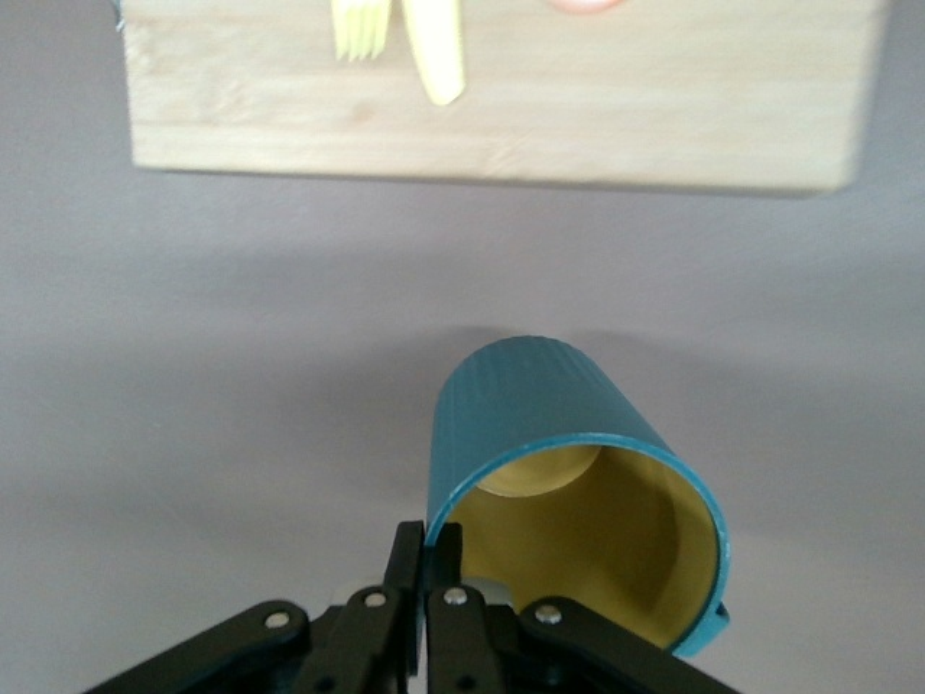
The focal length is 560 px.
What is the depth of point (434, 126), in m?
0.248
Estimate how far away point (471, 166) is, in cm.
25.1
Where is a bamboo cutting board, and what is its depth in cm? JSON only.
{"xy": [646, 93], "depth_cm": 23.1}
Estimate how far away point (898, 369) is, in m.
0.251
